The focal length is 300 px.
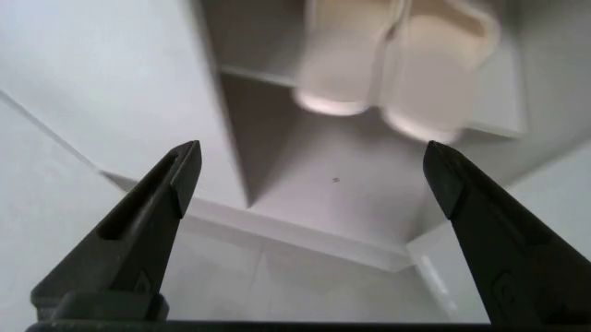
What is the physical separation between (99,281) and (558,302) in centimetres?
9.6

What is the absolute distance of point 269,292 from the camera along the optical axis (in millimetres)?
484

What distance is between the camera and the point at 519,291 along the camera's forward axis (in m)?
0.07

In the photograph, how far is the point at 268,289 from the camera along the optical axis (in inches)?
19.13

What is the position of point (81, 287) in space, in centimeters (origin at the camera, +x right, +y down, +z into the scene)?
(-4.4, 2.5, 6.2)

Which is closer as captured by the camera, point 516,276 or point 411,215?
point 516,276

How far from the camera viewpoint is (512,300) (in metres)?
0.08

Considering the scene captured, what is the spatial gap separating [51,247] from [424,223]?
0.61m

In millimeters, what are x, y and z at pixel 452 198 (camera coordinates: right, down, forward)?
(55, 12, 104)

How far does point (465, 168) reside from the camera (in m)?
0.10

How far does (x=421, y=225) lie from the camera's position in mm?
448

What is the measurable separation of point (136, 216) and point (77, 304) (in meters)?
0.03

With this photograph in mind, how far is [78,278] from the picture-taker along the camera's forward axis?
0.211 feet

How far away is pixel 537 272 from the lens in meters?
0.07

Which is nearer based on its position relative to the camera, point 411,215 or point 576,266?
point 576,266

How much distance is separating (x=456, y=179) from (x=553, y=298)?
0.04 m
